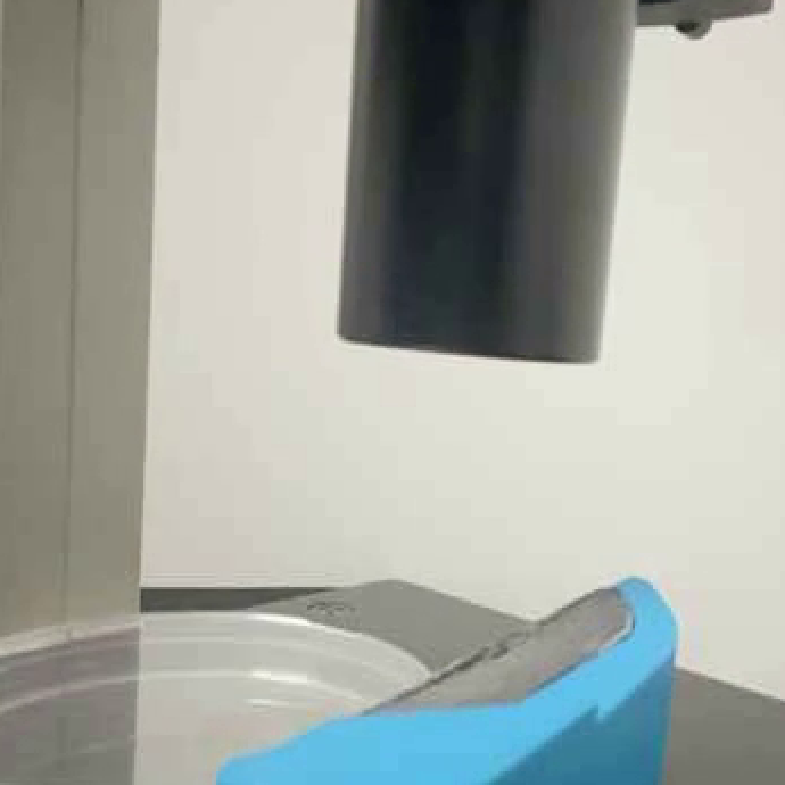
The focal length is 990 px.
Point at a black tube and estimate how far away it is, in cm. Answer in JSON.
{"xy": [492, 48], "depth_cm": 14.7}
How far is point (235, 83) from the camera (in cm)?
60.3
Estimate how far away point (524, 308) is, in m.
0.152
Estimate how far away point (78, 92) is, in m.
0.252
